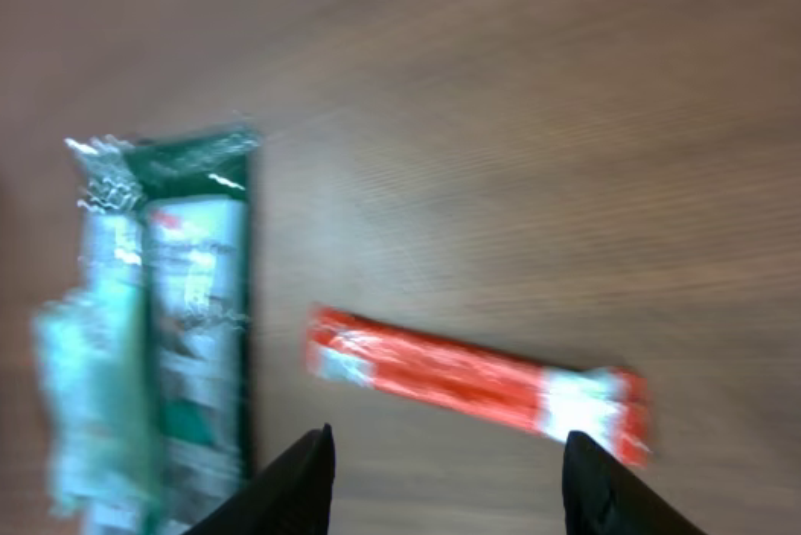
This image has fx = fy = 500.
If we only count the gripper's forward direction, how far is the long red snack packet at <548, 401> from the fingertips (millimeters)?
roughly 80mm
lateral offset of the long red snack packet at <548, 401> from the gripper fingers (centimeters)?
3.8cm to the right
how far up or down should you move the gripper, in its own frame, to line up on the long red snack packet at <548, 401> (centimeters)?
5.2cm down
